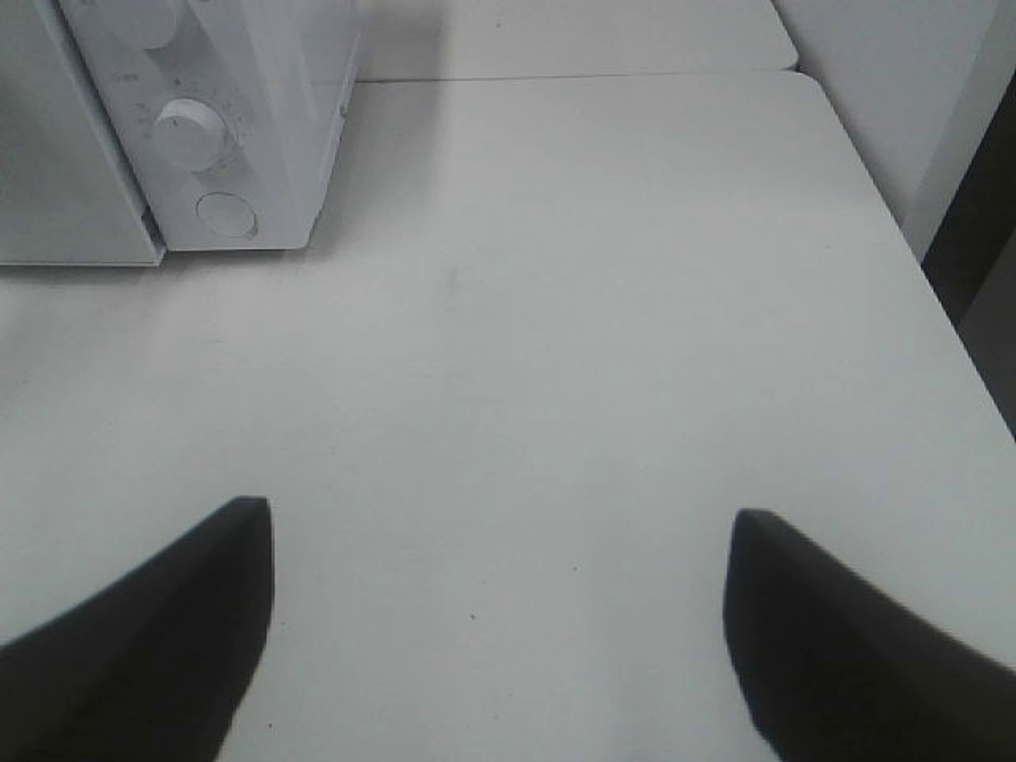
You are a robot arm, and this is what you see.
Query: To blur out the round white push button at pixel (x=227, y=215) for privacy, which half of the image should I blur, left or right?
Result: left
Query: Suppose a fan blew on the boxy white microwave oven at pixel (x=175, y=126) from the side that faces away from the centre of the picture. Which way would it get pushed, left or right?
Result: right
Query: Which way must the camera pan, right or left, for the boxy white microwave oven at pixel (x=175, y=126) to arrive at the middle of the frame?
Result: left
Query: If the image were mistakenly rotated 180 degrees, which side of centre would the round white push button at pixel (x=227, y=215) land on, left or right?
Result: right
